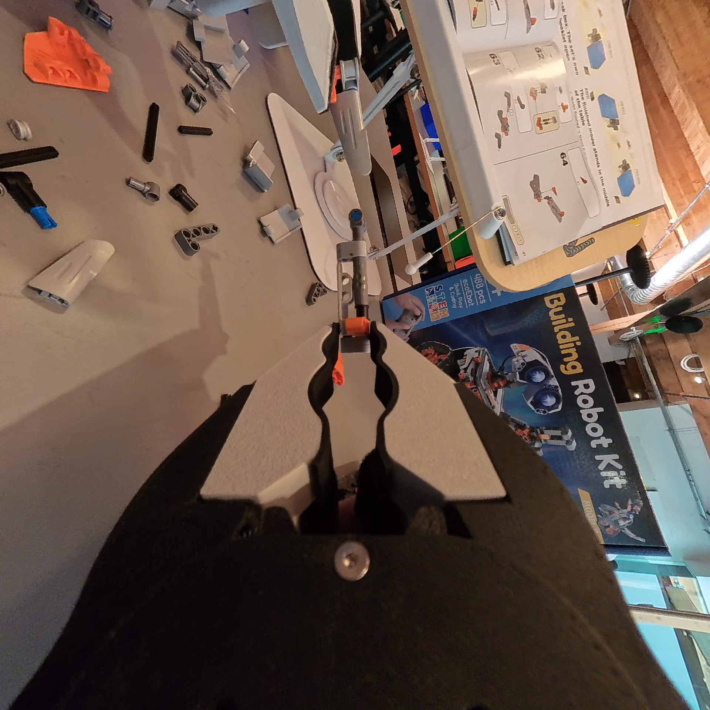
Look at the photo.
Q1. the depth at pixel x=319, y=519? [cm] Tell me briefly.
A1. Close to 22.0 centimetres.

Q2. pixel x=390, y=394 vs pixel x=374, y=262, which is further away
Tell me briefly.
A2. I'd go with pixel x=374, y=262.

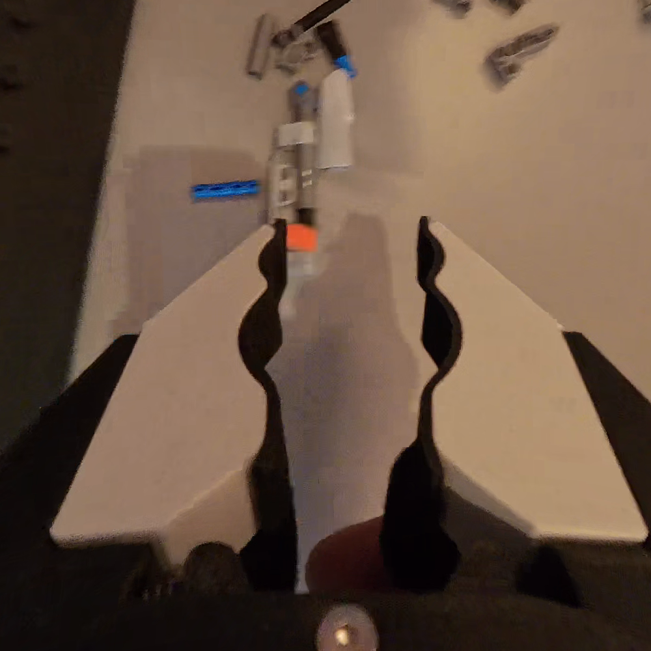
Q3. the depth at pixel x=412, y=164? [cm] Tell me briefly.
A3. Close to 20.5 centimetres.

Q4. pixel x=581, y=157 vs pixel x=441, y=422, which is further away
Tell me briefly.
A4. I'd go with pixel x=581, y=157.

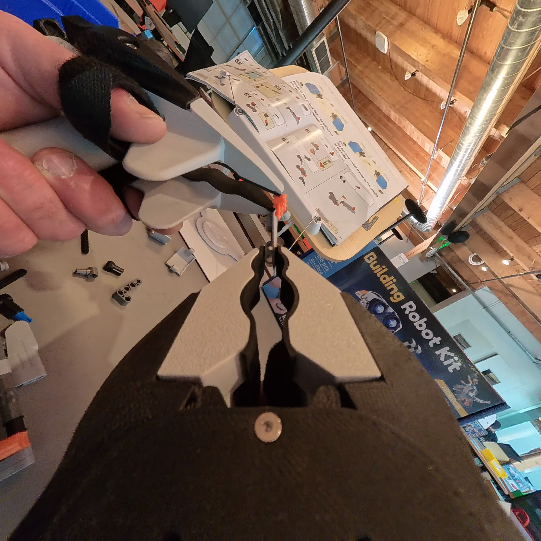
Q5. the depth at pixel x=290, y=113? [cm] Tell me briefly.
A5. Close to 35.3 centimetres.

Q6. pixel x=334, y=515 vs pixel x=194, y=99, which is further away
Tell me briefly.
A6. I'd go with pixel x=194, y=99.

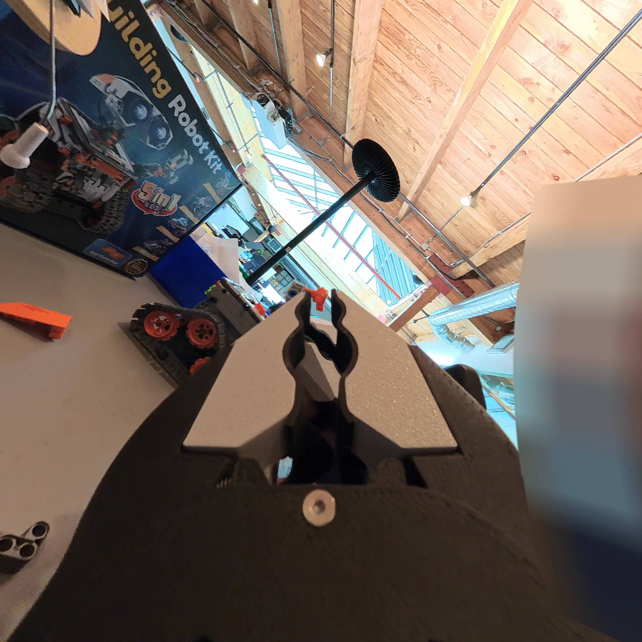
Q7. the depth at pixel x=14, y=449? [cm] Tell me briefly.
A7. Close to 13.4 centimetres.

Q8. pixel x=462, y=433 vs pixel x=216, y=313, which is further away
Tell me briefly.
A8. I'd go with pixel x=216, y=313.

